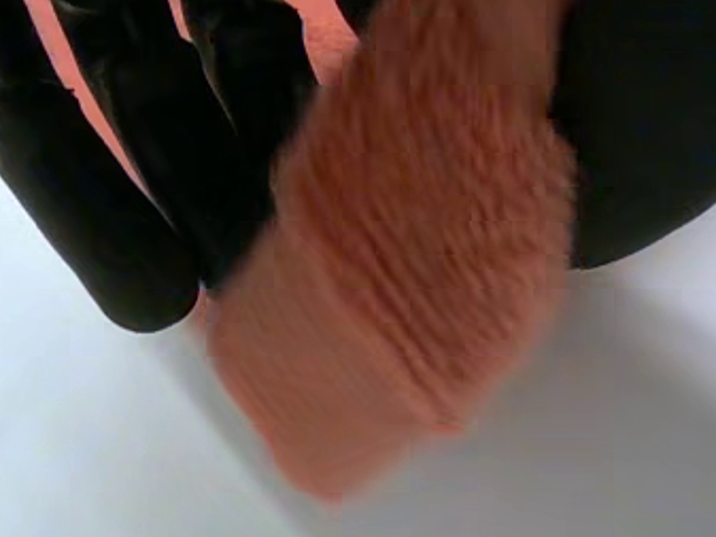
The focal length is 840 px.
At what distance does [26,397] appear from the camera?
0.230 meters

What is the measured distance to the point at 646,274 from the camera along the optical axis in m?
0.161

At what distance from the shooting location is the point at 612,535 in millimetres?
150

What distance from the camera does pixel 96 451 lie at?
21.5 centimetres

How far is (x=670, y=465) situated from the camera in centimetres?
14.9

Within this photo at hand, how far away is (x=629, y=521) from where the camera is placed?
0.150 m

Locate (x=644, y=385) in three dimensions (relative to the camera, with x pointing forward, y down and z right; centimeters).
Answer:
(15.5, 2.2, 5.3)

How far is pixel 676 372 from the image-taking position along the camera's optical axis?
153mm

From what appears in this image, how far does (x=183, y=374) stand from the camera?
21.1cm

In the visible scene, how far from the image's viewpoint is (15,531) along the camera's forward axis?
217mm
